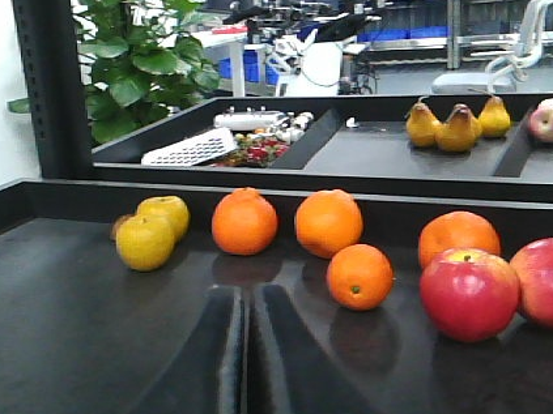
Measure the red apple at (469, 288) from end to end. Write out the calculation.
Actual span: about 9.3 cm
Edge pixels: (469, 248), (469, 341)
Span in the image = 341 - 248 = 93 px
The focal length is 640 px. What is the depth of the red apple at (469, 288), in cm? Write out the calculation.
Distance = focal length * actual span / span in the image = 640 * 9.3 / 93 = 64.0 cm
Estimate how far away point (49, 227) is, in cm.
111.4
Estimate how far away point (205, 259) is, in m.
0.928
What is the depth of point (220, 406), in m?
0.077
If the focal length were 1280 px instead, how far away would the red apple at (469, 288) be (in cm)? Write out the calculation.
Distance = focal length * actual span / span in the image = 1280 * 9.3 / 93 = 128.0 cm
